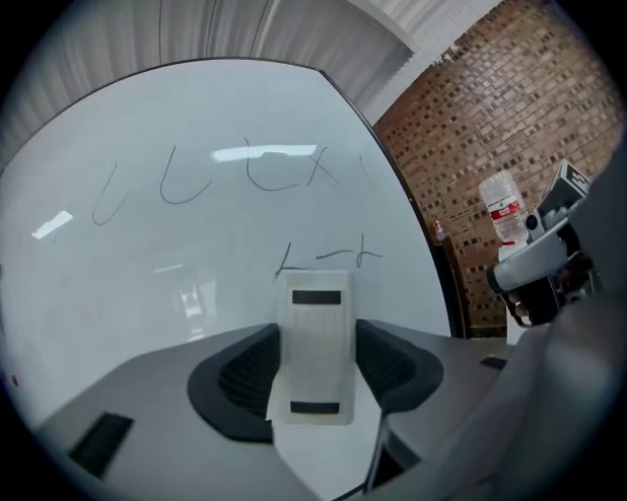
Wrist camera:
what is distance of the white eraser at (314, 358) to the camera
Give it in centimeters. 10.0 centimeters
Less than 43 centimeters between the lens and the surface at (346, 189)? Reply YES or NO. YES
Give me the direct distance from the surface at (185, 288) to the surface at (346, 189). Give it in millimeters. 201 millimeters
